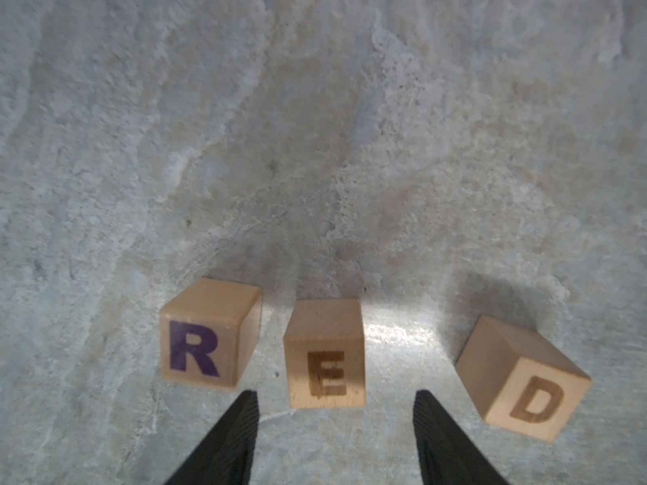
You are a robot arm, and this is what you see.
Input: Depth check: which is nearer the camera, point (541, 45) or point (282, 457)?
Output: point (541, 45)
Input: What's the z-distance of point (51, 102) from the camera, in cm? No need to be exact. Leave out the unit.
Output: 11
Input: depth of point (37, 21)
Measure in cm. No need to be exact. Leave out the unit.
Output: 11
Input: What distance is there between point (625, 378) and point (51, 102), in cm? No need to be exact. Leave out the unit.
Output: 28
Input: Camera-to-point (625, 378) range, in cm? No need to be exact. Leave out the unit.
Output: 12
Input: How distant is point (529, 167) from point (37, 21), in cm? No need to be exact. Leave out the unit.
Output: 19
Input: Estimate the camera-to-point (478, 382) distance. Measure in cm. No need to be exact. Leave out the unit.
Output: 11
